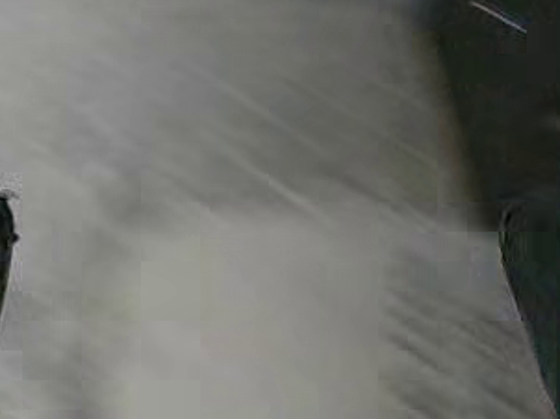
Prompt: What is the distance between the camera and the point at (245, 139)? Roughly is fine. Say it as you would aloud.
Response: Thirty-three inches

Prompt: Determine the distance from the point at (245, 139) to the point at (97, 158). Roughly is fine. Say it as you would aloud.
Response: Seven inches

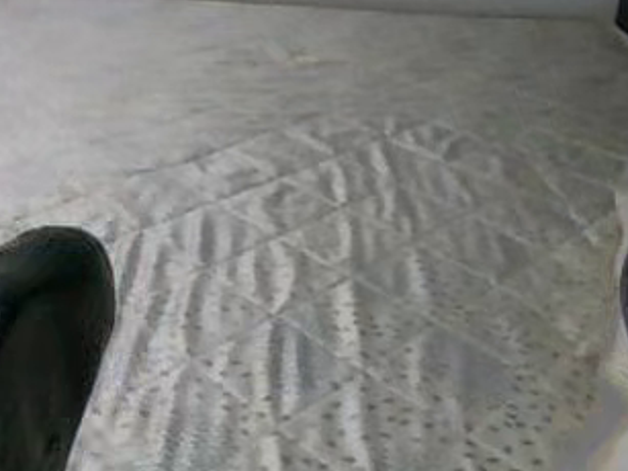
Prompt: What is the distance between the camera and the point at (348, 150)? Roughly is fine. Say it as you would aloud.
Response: Thirty-nine inches

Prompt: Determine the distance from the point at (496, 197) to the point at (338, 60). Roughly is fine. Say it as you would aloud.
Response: Seventeen inches

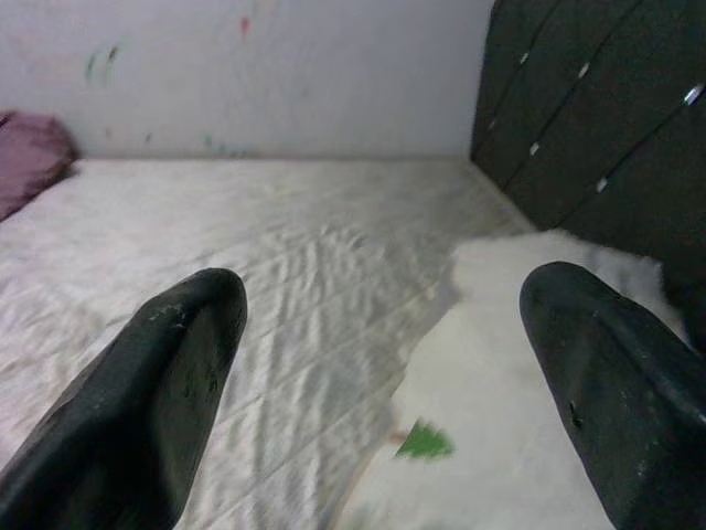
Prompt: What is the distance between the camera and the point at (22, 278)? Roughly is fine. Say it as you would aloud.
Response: Thirty-two inches

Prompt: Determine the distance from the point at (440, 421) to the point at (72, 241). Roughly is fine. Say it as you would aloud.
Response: Thirty-four inches

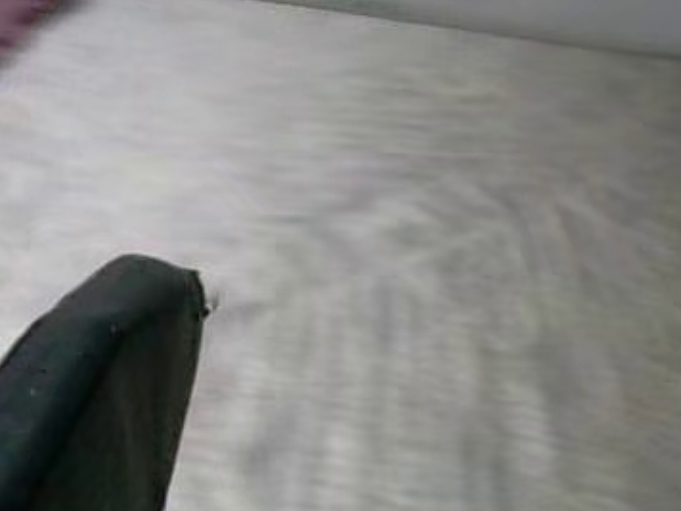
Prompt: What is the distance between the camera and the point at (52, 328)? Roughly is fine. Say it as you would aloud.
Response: Three inches

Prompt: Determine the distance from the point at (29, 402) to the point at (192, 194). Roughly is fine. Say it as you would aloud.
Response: Thirty-one inches

